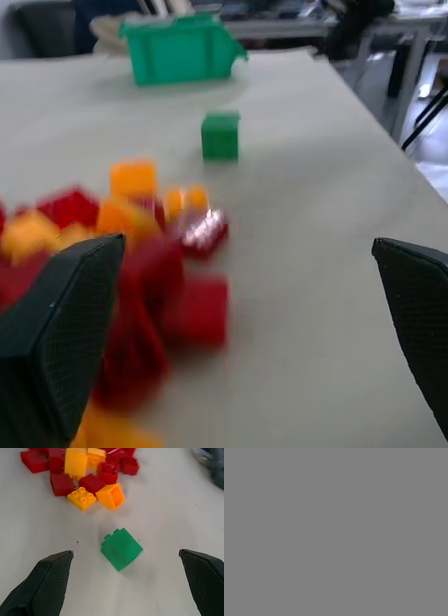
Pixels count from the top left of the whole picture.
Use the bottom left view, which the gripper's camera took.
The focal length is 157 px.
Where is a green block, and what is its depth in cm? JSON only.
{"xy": [121, 549], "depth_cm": 19.4}
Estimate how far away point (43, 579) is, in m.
0.064
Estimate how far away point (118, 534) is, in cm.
20.2
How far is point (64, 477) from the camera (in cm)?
24.2
